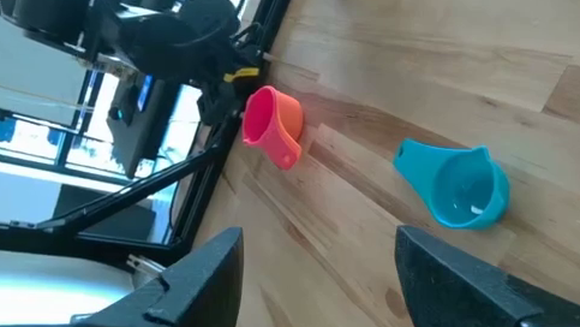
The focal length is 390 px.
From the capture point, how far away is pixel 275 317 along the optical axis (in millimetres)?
490

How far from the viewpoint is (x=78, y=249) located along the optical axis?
0.65m

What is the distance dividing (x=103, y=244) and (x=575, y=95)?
0.69 m

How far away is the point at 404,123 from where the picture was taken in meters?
0.40

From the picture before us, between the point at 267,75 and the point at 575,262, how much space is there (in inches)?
20.47

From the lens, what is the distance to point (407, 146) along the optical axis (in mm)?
376

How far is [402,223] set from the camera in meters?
0.37

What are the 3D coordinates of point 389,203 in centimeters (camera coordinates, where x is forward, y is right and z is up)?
(38.8, 9.9, -4.0)

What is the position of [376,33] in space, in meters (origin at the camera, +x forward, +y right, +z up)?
(0.467, 0.103, 0.154)

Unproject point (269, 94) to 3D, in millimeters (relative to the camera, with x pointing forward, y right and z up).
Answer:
(531, -28, 93)

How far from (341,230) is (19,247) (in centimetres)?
51.9

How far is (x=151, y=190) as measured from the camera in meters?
0.68

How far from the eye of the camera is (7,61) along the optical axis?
2.91 m

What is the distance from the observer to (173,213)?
85.5 cm

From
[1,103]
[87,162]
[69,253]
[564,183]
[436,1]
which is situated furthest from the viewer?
[87,162]

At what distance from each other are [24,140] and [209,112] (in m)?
3.52

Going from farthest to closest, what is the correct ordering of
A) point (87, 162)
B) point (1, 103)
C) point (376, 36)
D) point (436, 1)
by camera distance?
1. point (87, 162)
2. point (1, 103)
3. point (376, 36)
4. point (436, 1)

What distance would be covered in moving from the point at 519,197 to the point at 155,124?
0.92 m

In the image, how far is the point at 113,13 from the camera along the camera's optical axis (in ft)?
1.17

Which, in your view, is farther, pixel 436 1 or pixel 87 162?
pixel 87 162

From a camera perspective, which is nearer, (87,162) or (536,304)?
(536,304)

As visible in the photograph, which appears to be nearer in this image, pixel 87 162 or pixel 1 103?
pixel 1 103

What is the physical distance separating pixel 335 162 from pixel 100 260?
1.571ft
